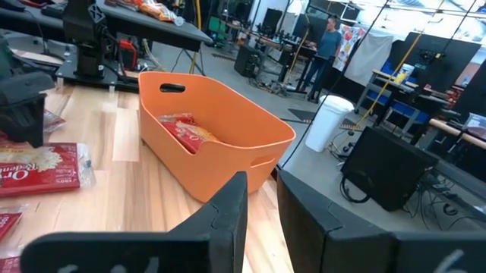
Pulling the popcorn bag at (48,169) toward the side edge of the photo it's farthest from: left or right?

Right

With the camera turning rightward, would whatever is at the centre of the current view leave the shot earlier or later than the white bin at (336,107)?

Earlier

Cropping away the half of the image without the part of the popcorn bag at (48,169), which half would be kept, right or left?

Left

